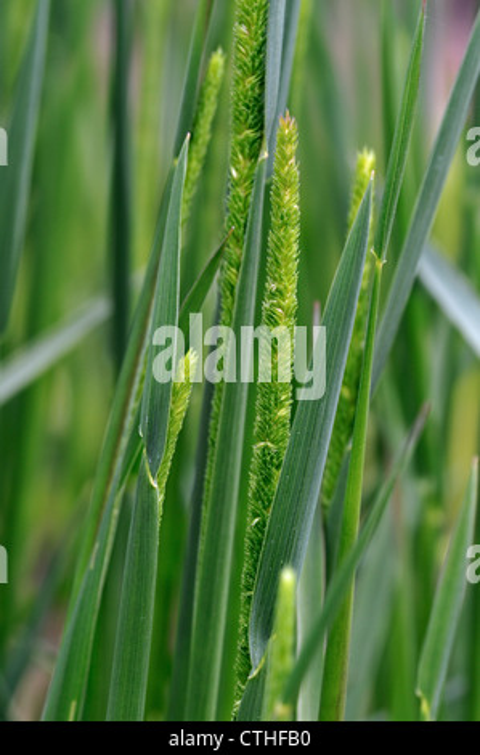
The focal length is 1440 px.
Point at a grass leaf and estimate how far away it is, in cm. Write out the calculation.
Position in the image: (225, 492)
Edges: (196, 718), (264, 159)
Size in pixels = sqrt((264 - 196)**2 + (718 - 159)**2) = 563 px
True size ~ 10.3 cm
Depth = focal length * true size / size in pixels = 1440 * 10.3 / 563 = 26.3 cm
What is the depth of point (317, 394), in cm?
24.8
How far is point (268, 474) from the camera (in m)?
0.251
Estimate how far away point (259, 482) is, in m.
0.252
